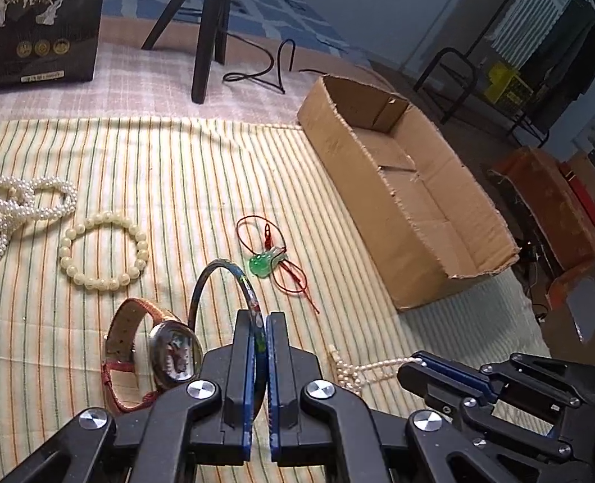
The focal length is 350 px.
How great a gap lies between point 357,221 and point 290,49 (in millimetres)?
384

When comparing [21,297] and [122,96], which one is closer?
[21,297]

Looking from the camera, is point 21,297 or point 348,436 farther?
point 21,297

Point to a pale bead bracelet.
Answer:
[103, 253]

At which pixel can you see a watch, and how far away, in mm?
(175, 356), 138 mm

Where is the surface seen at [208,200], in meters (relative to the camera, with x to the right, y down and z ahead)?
(-0.069, -0.032, 0.263)

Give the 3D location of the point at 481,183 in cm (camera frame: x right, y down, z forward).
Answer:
(91.5, -27.4, 152.7)

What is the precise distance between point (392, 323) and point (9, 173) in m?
0.329

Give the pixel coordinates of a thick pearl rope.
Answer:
(4, 222)

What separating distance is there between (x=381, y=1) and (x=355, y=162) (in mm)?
1857

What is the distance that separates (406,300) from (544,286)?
4.863ft

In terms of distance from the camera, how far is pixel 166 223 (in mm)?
234

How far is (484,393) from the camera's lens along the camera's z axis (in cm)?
15.7

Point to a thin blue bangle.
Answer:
(220, 264)

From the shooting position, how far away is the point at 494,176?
1594 mm

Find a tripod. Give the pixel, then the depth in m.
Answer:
(212, 8), 0.293 m

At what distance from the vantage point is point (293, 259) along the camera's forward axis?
0.268 metres

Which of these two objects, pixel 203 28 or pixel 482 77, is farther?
pixel 482 77

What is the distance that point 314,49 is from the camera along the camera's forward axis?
63.0 cm

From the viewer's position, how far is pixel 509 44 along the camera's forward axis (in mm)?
1515

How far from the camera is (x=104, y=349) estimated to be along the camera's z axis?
167 mm

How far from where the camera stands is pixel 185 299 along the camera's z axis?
20.8 cm
